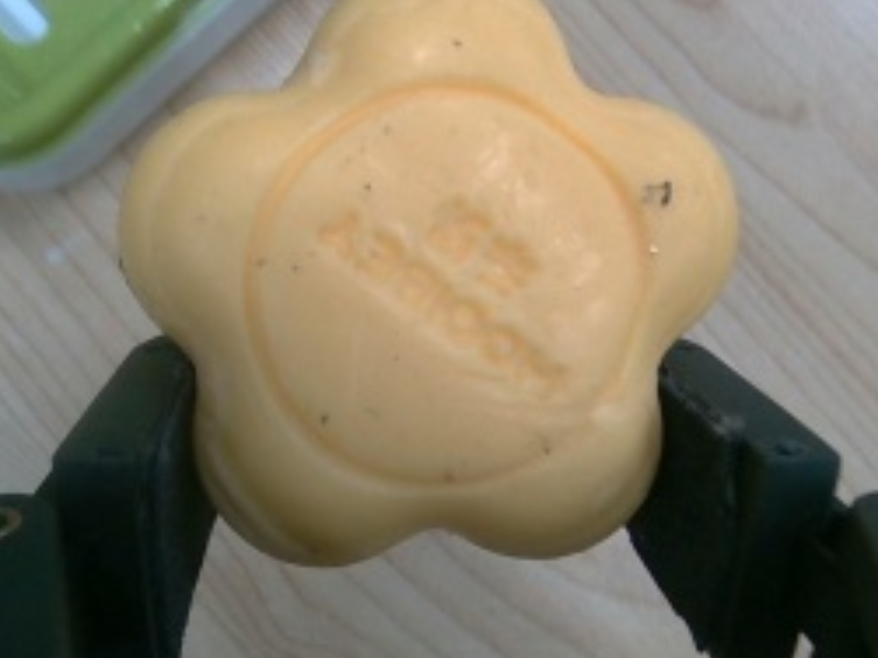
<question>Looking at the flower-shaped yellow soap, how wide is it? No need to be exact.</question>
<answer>Approx. 60 millimetres</answer>
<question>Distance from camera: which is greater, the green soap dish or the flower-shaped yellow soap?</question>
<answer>The green soap dish</answer>
